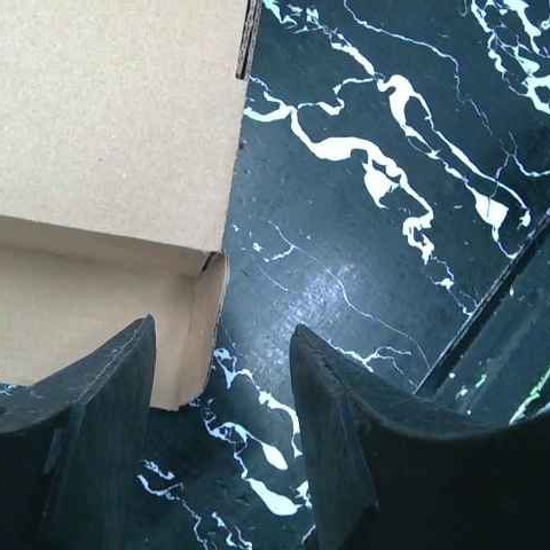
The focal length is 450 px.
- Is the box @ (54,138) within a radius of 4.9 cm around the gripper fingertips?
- No
